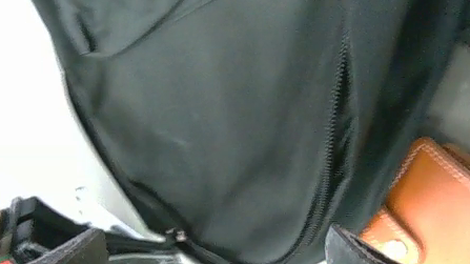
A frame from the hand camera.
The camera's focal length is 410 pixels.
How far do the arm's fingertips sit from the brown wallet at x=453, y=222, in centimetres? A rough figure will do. The fingertips are 11 centimetres from the brown wallet at x=453, y=222.
